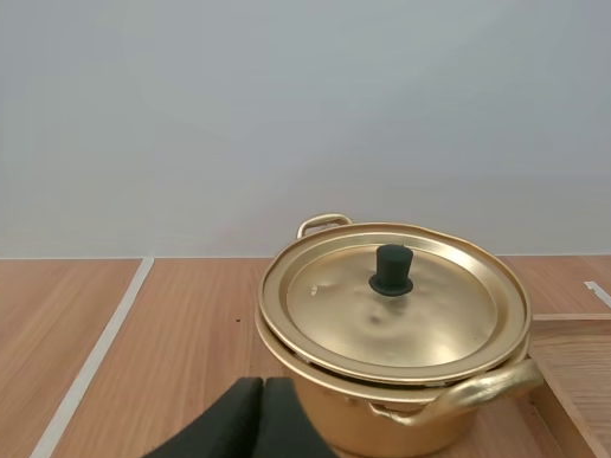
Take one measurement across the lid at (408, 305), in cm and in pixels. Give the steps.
Actual size ≈ 16.5 cm
Edge pixels: (262, 284), (528, 323)
Size in the image = √((528 - 262)² + (323 - 284)²) = 269 px
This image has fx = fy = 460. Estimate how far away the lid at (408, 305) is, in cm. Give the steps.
Distance = focal length · actual size / size in the image = 460 · 16.5 / 269 = 28.2 cm
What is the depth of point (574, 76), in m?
0.414
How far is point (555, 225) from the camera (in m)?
0.490
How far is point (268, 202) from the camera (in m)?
0.468
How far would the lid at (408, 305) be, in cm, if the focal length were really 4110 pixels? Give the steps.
Distance = focal length · actual size / size in the image = 4110 · 16.5 / 269 = 252.1 cm
